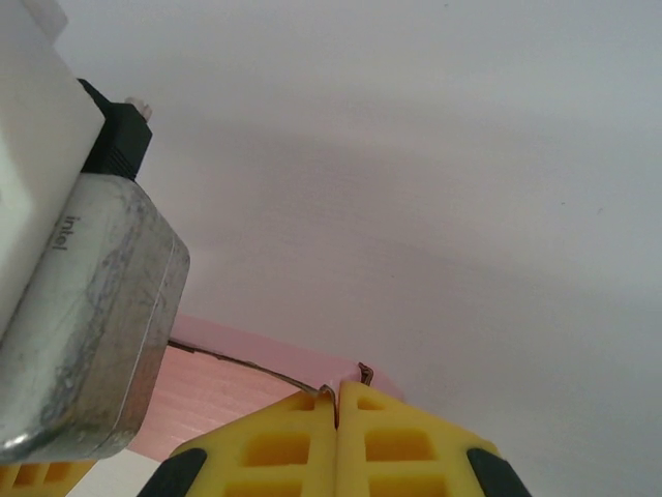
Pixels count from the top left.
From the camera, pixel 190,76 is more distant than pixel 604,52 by eighty-five millimetres.
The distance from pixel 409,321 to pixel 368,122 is one hundred forty-two millimetres.
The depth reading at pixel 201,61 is three hundred fifty-one millimetres.
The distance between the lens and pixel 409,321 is two hundred fourteen millimetres.
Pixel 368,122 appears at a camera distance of two hundred seventy-nine millimetres.
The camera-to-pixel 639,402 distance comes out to one hundred seventy-six millimetres.
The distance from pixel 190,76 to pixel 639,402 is three hundred seventy-six millimetres.
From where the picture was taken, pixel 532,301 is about two hundred five millimetres away.
